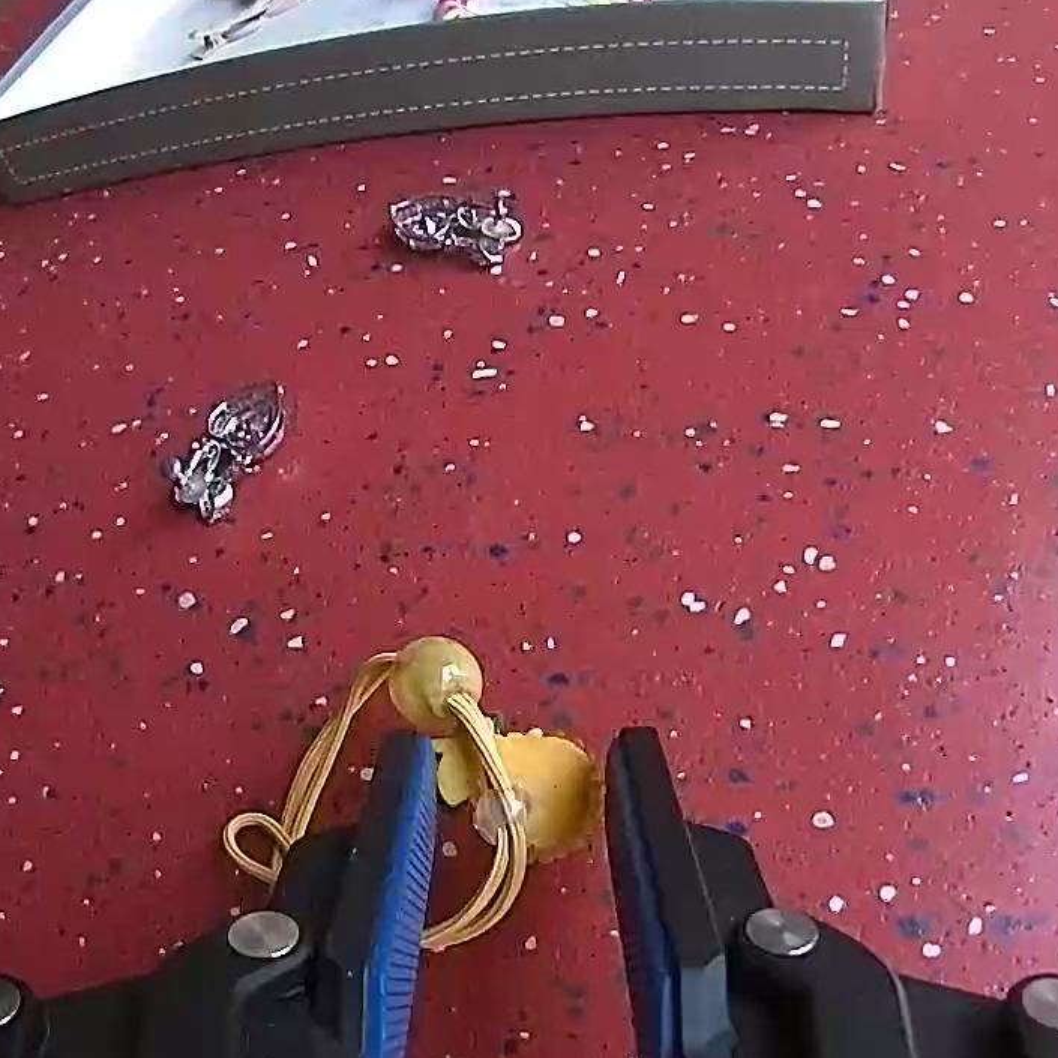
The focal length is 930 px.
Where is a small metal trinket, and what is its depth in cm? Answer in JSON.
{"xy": [251, 420], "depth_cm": 19.3}
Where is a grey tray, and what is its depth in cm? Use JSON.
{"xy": [108, 95], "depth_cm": 24.0}
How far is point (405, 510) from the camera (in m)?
0.181
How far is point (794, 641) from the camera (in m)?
0.153
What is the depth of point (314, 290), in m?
0.222
